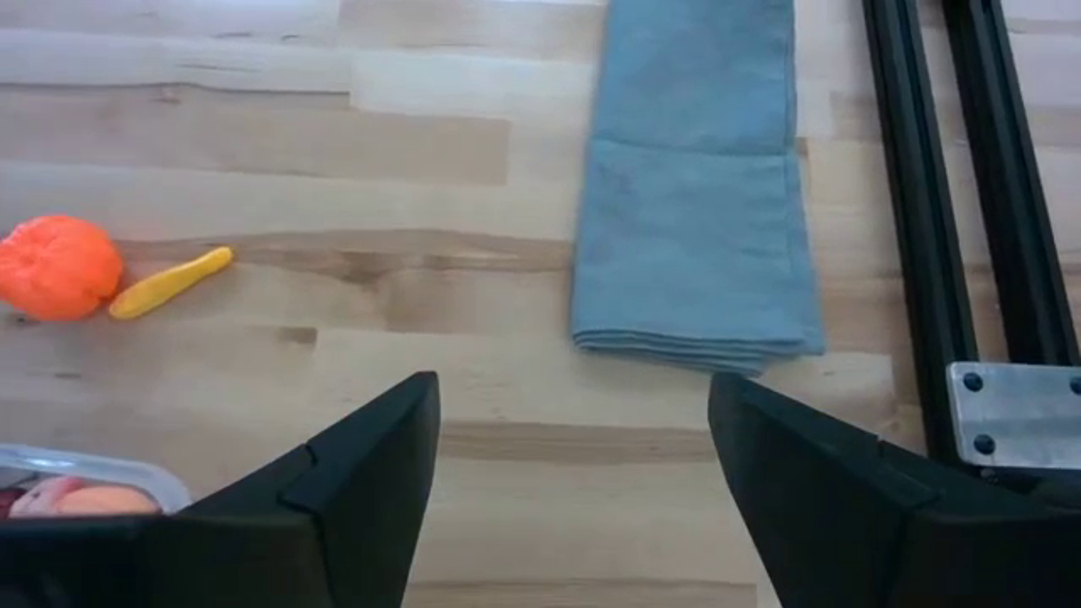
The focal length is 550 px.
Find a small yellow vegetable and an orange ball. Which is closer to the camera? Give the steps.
Small yellow vegetable: pixel (152, 293), depth ≈ 28.6 cm
Orange ball: pixel (61, 264), depth ≈ 26.0 cm
Depths: 26.0 < 28.6
Answer: orange ball
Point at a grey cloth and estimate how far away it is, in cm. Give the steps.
Position in the image: (696, 293)
Endpoints: (585, 187), (798, 187)
Size in pixels = 798 − 585 = 213 px
Real size ≈ 12.0 cm
Depth = focal length × real size ÷ size in pixels = 550 × 12.0 ÷ 213 = 31.0 cm
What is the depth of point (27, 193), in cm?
30.7
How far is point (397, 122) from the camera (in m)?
0.327
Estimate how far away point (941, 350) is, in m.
0.280
